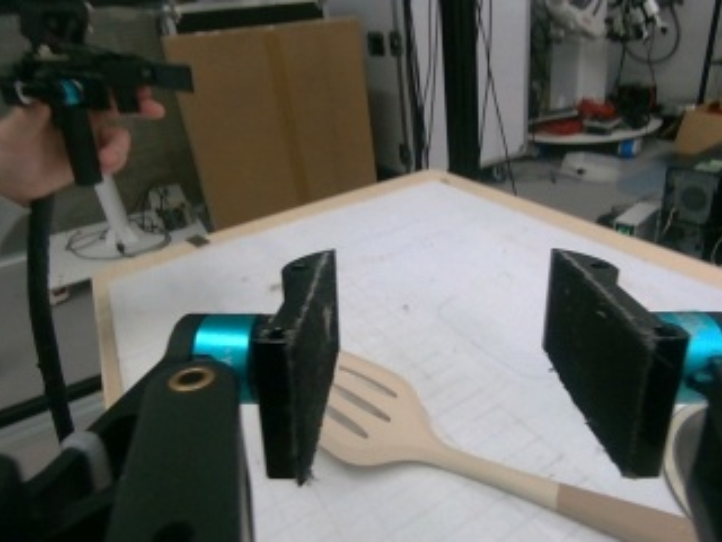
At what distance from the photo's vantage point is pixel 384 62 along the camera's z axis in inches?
87.38

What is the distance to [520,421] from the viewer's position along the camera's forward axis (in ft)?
1.109

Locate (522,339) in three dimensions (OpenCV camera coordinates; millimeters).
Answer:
(140, 60, 417)

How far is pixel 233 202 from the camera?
2.080 metres

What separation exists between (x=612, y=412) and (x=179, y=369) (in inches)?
2.58

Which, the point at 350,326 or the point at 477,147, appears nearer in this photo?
the point at 350,326

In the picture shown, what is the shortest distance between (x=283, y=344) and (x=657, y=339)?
5.2 cm

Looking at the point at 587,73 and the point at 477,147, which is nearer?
the point at 477,147

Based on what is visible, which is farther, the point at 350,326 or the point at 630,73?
the point at 630,73

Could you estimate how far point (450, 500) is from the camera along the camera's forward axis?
29.4 centimetres

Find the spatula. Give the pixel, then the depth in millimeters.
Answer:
(389, 425), 340 millimeters

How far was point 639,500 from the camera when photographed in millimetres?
274

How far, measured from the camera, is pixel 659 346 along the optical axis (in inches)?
2.48

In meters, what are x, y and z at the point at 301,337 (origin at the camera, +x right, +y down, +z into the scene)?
(-0.009, 0.011, 0.078)

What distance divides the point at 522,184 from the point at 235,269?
2220 millimetres

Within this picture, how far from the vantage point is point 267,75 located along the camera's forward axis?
1.886 metres

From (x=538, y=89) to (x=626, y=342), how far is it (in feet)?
10.789

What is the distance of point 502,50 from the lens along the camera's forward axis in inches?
89.26
